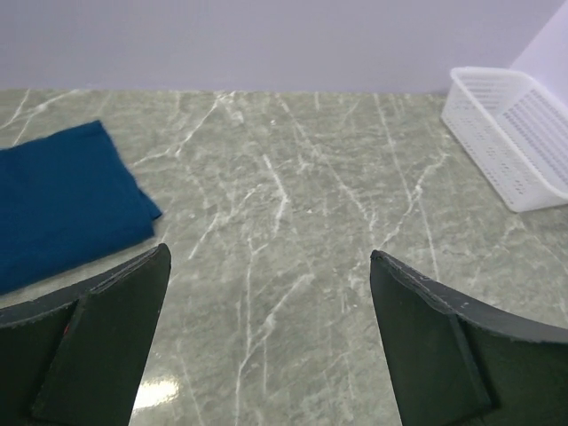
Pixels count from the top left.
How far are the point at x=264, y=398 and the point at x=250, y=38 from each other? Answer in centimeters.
54.7 cm
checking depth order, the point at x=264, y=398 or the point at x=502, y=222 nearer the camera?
the point at x=264, y=398
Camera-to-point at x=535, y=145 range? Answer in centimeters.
79.1 cm
